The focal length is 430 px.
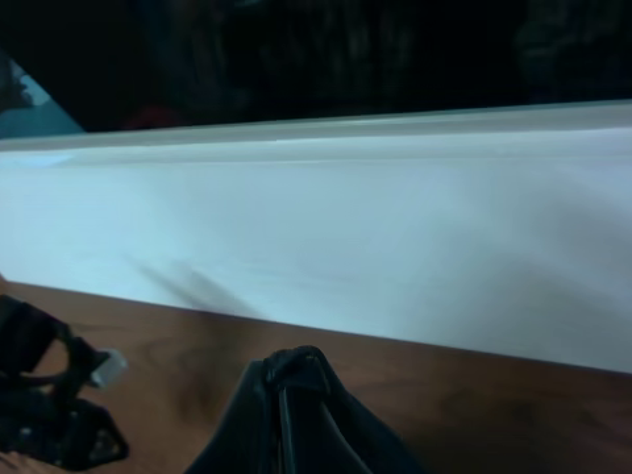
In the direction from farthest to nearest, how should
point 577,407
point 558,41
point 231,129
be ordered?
point 577,407 → point 231,129 → point 558,41

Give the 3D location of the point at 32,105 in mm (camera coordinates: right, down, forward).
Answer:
(-446, -206, 624)

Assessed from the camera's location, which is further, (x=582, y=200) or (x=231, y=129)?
(x=231, y=129)

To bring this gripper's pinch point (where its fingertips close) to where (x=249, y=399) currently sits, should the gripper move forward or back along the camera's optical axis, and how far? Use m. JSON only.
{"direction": "back", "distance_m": 0.022}

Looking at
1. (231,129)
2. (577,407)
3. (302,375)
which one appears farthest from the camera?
(577,407)

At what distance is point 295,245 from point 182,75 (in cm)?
27.3

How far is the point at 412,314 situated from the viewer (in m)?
0.652

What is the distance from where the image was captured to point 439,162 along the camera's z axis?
46.4 cm

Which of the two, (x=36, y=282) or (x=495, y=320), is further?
(x=36, y=282)

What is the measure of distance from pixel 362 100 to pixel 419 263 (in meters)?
0.223

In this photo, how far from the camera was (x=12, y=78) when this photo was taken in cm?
59.4

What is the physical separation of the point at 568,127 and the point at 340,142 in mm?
217

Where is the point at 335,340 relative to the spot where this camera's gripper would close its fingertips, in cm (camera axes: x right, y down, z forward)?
(4.1, 14.1, 63.7)

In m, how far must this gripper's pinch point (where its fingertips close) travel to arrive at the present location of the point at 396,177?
0.420

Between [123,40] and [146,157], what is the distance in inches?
5.99

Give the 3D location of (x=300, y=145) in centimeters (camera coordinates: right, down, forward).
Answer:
(-1.9, -10.7, 50.2)

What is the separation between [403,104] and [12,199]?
72.1cm

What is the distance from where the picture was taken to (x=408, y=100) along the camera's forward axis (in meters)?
0.480

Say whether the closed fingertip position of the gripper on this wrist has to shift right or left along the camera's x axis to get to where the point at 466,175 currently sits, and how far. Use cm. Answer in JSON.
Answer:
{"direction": "right", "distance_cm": 16.7}

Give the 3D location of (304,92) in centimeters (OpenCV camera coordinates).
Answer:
(-1.4, -16.9, 50.2)

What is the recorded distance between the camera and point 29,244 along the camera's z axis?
33.48 inches

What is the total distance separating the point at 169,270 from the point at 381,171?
0.458 metres

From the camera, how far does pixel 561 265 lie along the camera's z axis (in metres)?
0.516

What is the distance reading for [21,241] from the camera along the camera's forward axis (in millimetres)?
853

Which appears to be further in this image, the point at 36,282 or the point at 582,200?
the point at 36,282

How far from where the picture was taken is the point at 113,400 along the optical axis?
719 millimetres

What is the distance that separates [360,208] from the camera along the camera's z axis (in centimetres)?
53.5
